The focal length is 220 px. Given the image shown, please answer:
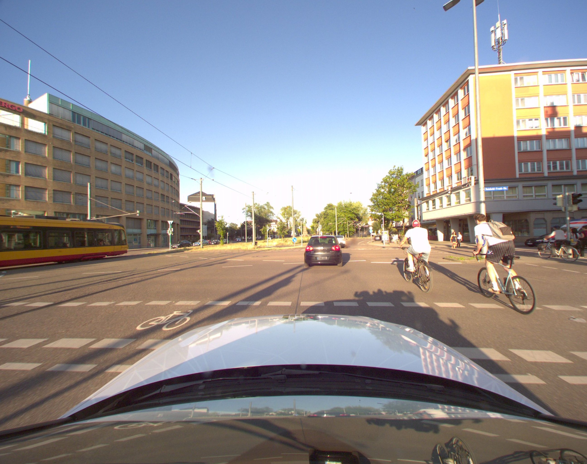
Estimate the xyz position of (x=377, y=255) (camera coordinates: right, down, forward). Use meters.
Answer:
(5.14, 1.60, 14.19)

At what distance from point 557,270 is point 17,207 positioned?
56099 mm

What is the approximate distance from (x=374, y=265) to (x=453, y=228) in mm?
34896

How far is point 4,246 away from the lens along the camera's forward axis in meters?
13.3

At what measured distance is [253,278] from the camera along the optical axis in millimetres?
7627

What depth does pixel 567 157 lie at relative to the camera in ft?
91.9

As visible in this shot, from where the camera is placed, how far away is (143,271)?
10.4m

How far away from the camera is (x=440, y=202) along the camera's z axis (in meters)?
36.8

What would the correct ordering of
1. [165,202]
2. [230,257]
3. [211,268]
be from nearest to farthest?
[211,268] < [230,257] < [165,202]

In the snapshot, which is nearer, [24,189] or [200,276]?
[200,276]

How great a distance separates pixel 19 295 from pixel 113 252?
17.5 metres

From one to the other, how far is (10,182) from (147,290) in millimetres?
45631

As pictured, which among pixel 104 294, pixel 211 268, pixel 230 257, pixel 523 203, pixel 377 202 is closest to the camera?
pixel 104 294

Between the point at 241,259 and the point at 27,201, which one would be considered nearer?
the point at 241,259

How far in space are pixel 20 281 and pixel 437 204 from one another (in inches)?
1772

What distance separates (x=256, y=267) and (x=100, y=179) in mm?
48987

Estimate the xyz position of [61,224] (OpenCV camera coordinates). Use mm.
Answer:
(-17690, -467, 16476)

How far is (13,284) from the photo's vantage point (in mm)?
7834

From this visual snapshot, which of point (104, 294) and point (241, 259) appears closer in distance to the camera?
point (104, 294)

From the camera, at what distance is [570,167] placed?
28.0 m

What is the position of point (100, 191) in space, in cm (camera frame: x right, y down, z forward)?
(-3732, -732, 4166)

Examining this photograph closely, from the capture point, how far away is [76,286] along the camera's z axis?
733 cm

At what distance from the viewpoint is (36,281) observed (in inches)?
330
